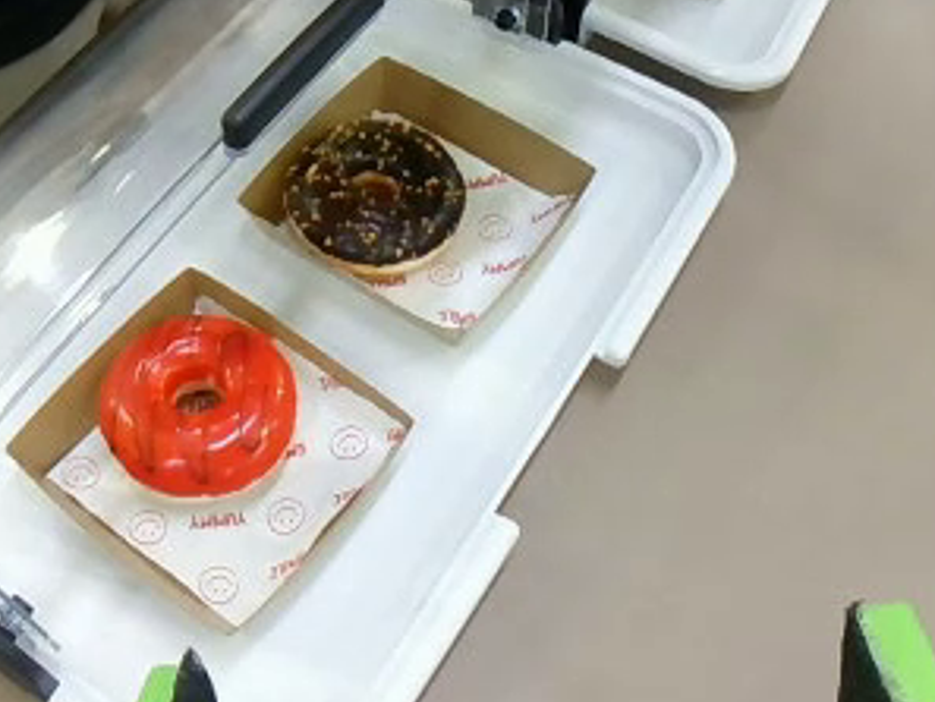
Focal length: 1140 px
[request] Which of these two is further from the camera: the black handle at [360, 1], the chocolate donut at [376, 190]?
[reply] The chocolate donut.
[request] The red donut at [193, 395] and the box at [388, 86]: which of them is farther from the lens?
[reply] The box.
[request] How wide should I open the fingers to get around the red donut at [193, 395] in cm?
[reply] 8.8 centimeters.
